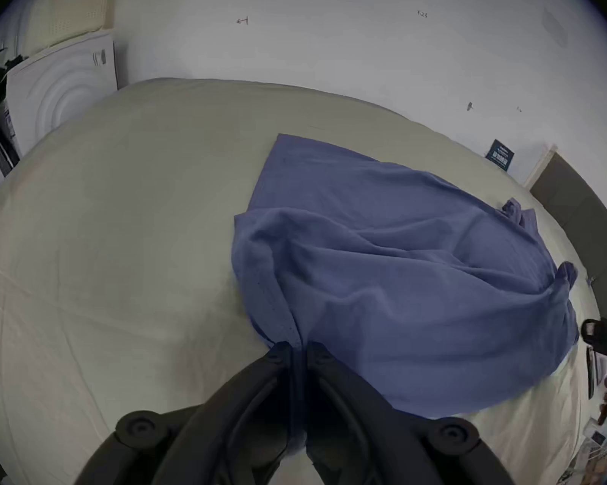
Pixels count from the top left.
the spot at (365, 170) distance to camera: 10.2 inches
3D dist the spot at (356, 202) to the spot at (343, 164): 2.8 inches
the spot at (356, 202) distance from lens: 9.0 inches
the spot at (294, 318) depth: 5.3 inches
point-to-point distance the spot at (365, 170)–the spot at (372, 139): 7.5 inches
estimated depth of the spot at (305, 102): 19.6 inches
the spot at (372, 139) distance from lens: 15.5 inches
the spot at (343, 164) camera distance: 10.6 inches
